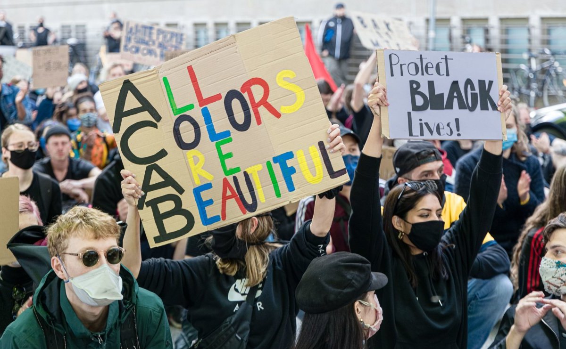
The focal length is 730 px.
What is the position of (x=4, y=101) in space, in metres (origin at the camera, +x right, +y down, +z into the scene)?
(-3.62, -0.96, 9.47)

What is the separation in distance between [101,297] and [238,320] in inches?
32.1

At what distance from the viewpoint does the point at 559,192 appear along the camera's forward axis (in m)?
4.59

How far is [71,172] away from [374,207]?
374 cm

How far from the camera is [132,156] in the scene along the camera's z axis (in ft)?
11.7

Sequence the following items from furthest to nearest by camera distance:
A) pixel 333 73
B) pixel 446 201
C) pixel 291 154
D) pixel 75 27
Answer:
pixel 75 27
pixel 333 73
pixel 446 201
pixel 291 154

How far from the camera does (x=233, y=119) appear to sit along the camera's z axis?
3.61m

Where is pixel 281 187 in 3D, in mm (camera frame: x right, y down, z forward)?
(-6, 64, 3545)

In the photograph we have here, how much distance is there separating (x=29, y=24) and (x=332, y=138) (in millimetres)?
26014

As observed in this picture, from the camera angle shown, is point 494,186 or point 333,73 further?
point 333,73

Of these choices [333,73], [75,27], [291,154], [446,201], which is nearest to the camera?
[291,154]

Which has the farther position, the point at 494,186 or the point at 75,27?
the point at 75,27

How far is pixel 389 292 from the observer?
368 centimetres

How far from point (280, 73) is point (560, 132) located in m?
7.93

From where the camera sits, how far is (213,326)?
3.68 metres

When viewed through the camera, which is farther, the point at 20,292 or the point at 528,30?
the point at 528,30

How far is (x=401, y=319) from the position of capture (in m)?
3.68

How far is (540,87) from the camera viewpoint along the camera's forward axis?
1498cm

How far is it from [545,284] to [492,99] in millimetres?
998

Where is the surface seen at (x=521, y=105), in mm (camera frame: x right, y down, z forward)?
(2971, -862, 9047)

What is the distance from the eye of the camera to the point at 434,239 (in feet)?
12.3

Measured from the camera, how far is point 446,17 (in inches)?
776

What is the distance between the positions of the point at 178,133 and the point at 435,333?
1639mm
